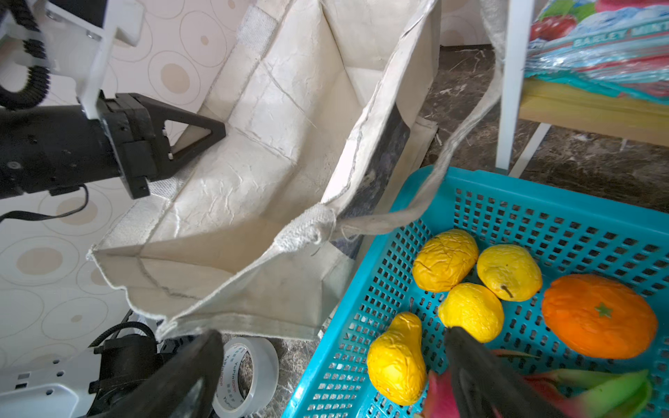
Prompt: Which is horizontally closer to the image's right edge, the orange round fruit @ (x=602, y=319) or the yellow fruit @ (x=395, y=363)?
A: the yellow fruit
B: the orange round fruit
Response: B

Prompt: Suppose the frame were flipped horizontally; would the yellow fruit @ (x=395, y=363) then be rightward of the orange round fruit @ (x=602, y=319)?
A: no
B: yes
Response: B

